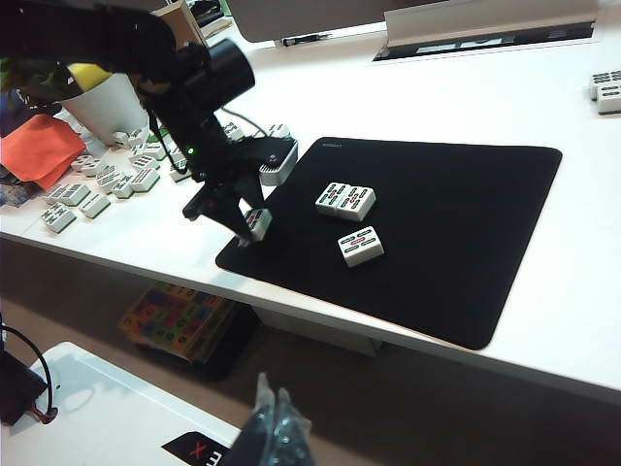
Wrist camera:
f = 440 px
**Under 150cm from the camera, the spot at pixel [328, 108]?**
yes

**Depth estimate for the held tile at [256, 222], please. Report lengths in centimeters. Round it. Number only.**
57

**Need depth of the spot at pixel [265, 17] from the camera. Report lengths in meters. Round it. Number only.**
1.07

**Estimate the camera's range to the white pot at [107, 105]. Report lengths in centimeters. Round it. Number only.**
98

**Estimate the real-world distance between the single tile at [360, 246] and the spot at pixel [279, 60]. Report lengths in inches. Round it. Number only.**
28

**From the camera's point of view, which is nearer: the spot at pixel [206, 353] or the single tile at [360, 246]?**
single tile at [360, 246]

